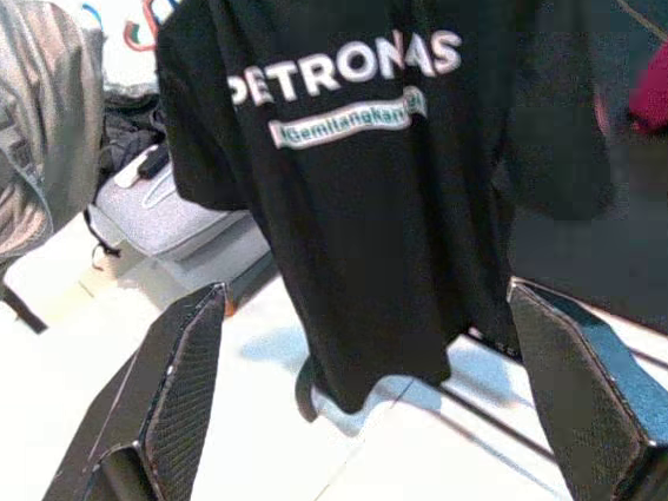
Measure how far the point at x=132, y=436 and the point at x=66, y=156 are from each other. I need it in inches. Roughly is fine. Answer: About 19 inches
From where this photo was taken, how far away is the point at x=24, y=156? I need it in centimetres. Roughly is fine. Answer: About 44 centimetres
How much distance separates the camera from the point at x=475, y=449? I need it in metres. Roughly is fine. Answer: About 0.82 metres
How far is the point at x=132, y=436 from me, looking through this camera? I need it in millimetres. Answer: About 70 millimetres
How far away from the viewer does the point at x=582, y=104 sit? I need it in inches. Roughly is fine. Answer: About 17 inches
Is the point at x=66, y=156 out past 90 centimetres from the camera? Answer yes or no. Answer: No
